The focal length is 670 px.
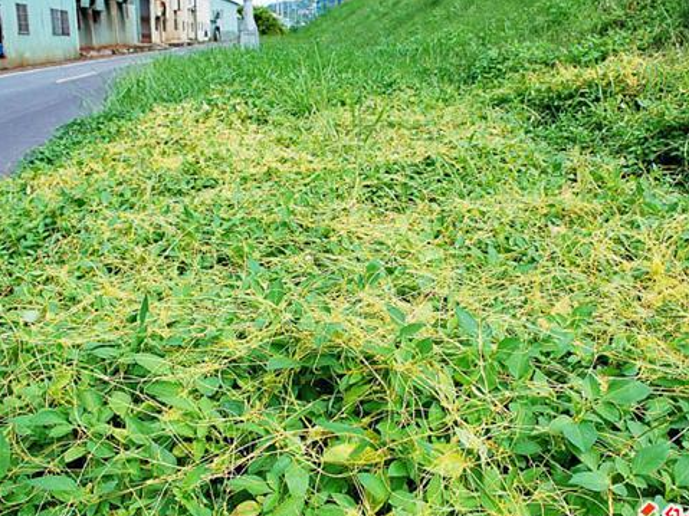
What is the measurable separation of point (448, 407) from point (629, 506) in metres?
0.37

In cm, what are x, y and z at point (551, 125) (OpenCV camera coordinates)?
(120, -77, 388)

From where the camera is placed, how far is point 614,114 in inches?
142

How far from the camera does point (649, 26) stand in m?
4.88

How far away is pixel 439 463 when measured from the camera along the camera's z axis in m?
1.23

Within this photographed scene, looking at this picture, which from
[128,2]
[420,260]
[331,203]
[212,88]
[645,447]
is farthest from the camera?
[128,2]

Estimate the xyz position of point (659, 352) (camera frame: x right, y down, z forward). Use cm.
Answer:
(74, 22, 157)

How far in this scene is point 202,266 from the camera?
2360mm

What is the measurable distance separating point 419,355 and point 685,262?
43.5 inches

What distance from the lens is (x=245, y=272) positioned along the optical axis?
7.06 ft

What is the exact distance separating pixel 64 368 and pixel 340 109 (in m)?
3.13

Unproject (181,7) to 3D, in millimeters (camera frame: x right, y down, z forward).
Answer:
(-4036, -6214, 16544)

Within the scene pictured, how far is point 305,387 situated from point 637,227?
1460 mm

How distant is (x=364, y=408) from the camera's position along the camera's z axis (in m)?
1.44

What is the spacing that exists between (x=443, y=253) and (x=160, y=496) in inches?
49.4

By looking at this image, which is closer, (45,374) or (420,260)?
(45,374)

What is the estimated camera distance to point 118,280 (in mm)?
2311

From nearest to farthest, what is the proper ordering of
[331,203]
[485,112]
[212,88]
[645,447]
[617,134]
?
1. [645,447]
2. [331,203]
3. [617,134]
4. [485,112]
5. [212,88]

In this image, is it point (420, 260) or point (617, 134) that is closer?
point (420, 260)

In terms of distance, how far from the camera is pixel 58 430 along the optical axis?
1.36 m

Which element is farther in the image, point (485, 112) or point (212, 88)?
point (212, 88)

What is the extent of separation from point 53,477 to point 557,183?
229cm

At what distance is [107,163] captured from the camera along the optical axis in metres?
3.75
